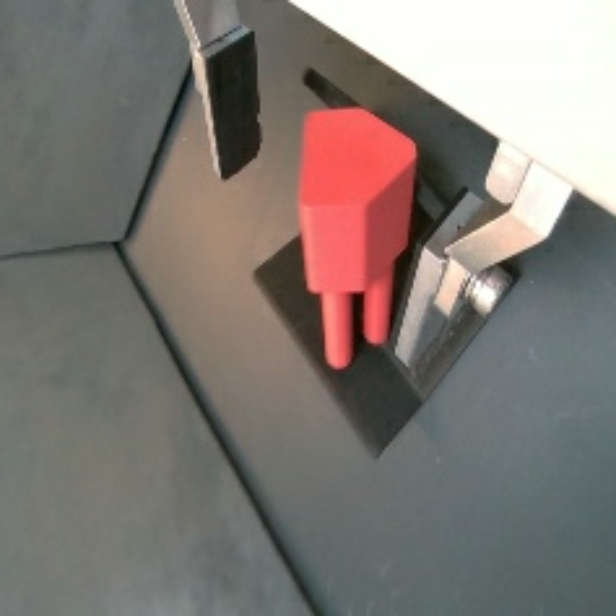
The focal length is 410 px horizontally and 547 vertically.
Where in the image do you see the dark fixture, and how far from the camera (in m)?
(365, 398), 0.244 m

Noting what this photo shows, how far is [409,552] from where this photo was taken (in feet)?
0.86

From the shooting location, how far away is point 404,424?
9.46 inches

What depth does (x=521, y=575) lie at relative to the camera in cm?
23.0

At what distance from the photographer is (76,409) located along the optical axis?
343 millimetres

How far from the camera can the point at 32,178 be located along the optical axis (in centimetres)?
36.5

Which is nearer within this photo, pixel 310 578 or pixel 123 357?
pixel 310 578

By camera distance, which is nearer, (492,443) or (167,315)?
(492,443)

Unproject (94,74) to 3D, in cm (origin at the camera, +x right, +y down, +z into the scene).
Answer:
(-17.7, -14.6, 33.2)

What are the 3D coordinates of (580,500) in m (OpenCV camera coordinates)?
(0.143, 0.076, 0.213)

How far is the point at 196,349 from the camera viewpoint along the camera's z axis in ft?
1.17

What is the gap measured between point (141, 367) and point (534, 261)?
0.31 metres

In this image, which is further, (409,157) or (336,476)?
(336,476)

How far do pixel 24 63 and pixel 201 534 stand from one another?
321mm

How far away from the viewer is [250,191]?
316 mm

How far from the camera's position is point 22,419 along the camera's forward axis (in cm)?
33.8

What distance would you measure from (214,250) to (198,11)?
0.702ft

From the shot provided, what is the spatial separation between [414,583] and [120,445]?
24.1 cm
